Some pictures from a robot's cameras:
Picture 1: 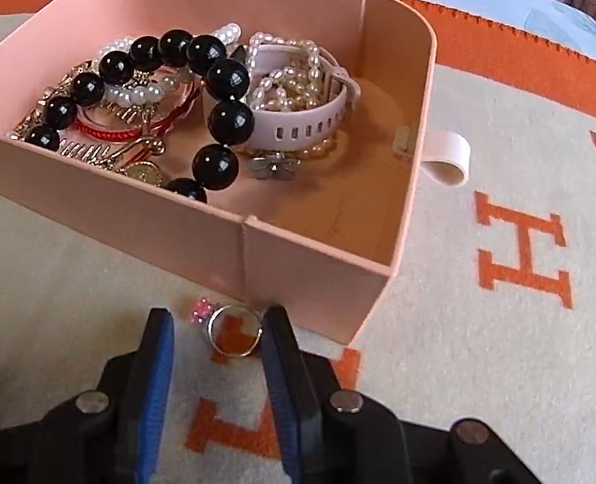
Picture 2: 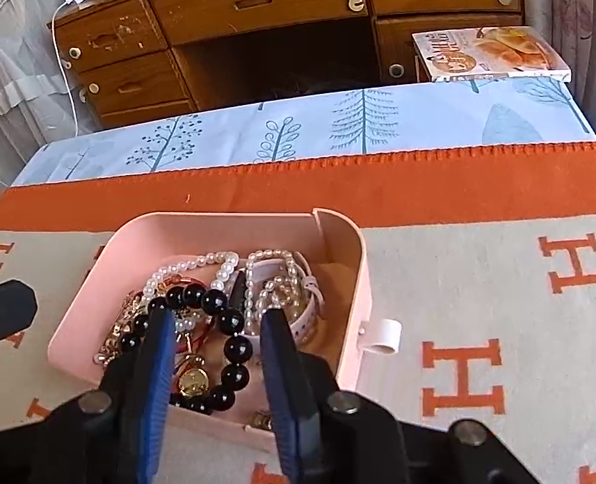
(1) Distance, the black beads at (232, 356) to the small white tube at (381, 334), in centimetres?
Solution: ~7.7 centimeters
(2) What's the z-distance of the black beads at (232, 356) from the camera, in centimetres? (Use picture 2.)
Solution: That's 21.5 centimeters.
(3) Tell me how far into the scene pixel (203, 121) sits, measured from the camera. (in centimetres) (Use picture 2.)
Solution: Maybe 44.4 centimeters.
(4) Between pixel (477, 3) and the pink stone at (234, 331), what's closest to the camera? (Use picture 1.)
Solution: The nearer one is the pink stone at (234, 331).
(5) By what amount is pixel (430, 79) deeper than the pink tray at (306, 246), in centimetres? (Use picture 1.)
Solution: It's 3.3 centimeters deeper.
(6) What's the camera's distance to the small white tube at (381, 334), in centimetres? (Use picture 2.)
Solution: The camera is 20.8 centimeters from the small white tube at (381, 334).
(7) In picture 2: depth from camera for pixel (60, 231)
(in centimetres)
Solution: About 37.2 centimeters.
